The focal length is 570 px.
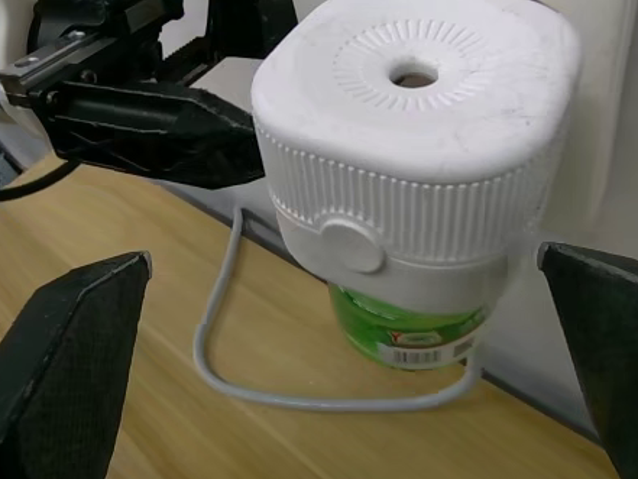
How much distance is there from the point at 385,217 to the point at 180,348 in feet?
1.029

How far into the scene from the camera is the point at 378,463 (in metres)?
0.307

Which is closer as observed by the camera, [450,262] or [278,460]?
[450,262]

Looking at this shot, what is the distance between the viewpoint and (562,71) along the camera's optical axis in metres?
0.091

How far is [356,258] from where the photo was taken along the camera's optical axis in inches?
4.02

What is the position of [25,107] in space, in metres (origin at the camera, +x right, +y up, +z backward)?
(-0.085, 0.038, -0.158)

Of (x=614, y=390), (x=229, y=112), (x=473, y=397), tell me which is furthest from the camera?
(x=473, y=397)

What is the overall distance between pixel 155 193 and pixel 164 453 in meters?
0.228

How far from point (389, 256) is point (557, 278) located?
27mm

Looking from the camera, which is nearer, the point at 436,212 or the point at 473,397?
the point at 436,212

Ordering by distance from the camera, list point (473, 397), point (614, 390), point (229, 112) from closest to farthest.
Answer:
point (614, 390), point (229, 112), point (473, 397)

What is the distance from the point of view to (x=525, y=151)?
0.274 feet

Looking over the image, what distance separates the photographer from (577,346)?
92 millimetres

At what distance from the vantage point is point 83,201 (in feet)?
1.649

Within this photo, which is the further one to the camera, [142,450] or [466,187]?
[142,450]

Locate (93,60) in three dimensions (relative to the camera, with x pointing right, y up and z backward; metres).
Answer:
(-0.066, 0.052, -0.159)

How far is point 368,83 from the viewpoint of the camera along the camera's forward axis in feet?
0.318

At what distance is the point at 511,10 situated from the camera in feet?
0.338

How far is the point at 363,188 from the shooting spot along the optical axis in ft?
0.297

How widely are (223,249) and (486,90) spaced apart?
34.8 cm

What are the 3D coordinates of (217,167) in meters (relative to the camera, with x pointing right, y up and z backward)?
(-0.027, 0.019, -0.146)

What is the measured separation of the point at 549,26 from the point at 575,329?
0.052 metres

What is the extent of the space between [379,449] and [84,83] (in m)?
0.242
